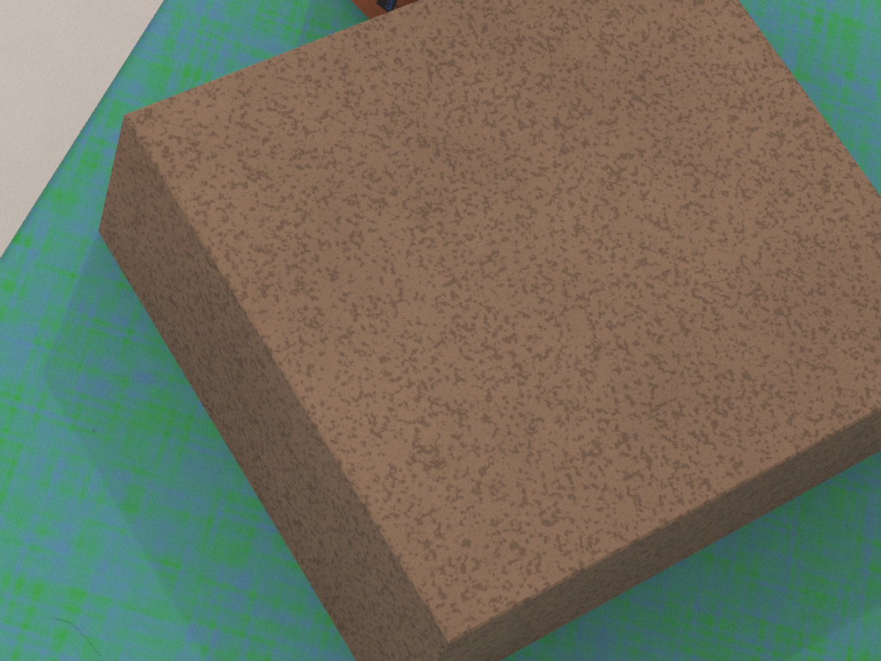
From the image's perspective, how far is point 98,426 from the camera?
737mm

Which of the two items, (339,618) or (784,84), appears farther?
(784,84)

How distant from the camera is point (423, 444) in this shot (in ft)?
2.218

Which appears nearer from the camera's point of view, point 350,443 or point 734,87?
point 350,443

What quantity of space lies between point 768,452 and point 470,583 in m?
0.111

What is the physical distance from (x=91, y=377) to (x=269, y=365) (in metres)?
0.089

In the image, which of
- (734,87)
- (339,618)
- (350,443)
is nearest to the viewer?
(350,443)

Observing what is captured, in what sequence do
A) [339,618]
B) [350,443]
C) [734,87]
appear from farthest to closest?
[734,87] → [339,618] → [350,443]

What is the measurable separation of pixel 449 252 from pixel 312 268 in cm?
4.6

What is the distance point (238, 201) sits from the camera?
699mm

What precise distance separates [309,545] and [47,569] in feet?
0.274

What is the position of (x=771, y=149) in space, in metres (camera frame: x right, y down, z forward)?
(0.113, -0.062, 0.758)

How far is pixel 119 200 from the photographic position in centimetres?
73.9

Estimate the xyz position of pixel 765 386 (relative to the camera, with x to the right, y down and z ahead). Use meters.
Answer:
(0.104, 0.018, 0.715)

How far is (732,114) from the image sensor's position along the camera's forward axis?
0.761m

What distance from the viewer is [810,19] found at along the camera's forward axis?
2.922 ft

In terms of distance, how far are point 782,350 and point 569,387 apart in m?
0.076

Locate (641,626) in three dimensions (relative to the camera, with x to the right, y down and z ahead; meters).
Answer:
(0.068, 0.100, 0.752)

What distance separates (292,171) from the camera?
2.324 ft

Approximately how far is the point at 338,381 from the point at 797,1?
0.314 metres

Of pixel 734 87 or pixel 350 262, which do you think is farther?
pixel 734 87

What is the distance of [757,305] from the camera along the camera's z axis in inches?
28.68

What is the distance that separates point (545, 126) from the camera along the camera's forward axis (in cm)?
74.0
